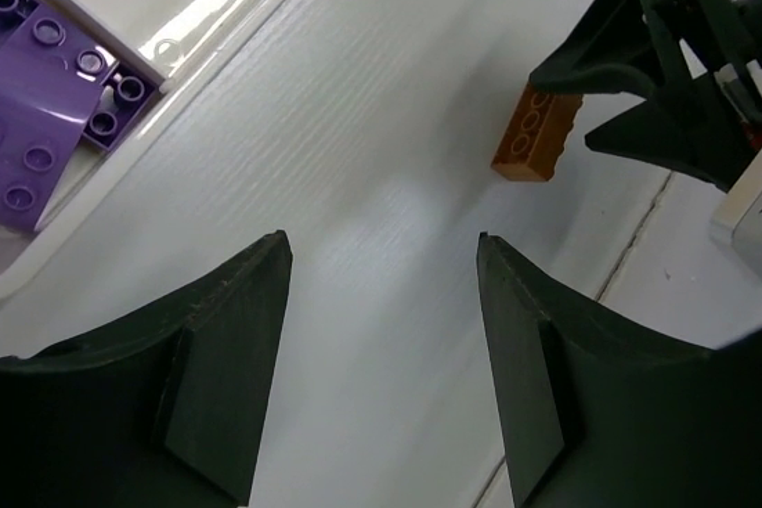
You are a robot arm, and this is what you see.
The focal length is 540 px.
- Give a pixel on the brown lego, and its distance along the optical axis in centimetres.
- (540, 130), 30.5 cm
- how far the purple legos at pixel (28, 110) from gripper fingers
- 12.4 cm
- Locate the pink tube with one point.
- The camera can't see the pink tube from here.
